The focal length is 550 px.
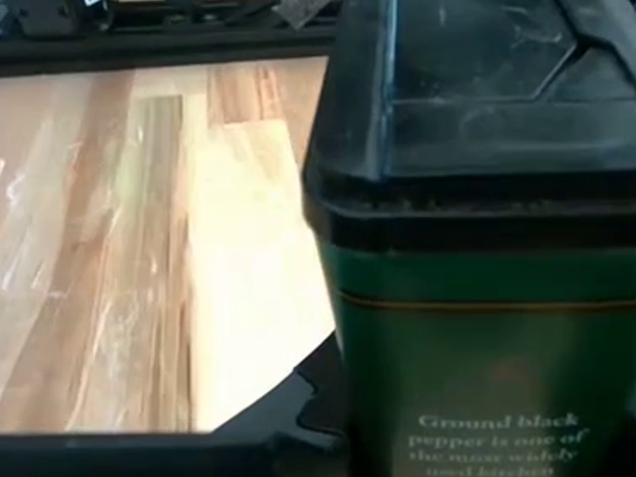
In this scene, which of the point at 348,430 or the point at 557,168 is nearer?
the point at 557,168

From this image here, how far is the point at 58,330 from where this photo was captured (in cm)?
21.5

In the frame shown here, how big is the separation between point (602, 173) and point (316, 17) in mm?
377

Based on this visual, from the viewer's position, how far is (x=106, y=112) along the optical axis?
0.335m

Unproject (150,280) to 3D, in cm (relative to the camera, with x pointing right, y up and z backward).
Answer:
(-6.6, -1.7, -23.2)

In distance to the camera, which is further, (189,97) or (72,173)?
(189,97)

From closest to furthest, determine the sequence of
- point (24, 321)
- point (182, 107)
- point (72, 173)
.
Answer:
point (24, 321) → point (72, 173) → point (182, 107)

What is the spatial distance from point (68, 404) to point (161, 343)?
1.33 inches

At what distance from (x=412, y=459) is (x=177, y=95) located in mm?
322

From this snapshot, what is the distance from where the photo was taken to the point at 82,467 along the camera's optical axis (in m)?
0.039

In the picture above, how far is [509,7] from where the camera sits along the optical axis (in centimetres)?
6.4

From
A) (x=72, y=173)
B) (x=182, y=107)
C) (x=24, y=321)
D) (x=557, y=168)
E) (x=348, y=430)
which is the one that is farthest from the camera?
(x=182, y=107)

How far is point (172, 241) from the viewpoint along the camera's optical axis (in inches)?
9.80

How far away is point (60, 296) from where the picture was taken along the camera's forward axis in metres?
0.227

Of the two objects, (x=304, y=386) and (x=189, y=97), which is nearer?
(x=304, y=386)

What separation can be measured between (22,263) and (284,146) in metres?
0.133

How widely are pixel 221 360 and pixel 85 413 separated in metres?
0.044

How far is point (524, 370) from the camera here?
53 mm

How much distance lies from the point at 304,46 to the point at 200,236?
0.194 meters

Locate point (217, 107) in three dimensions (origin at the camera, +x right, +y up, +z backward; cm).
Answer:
(-5.8, 7.8, -33.8)

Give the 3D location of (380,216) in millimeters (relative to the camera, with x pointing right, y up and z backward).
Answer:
(5, 2, -44)

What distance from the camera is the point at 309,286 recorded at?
22.5cm

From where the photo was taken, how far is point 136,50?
37.7 centimetres
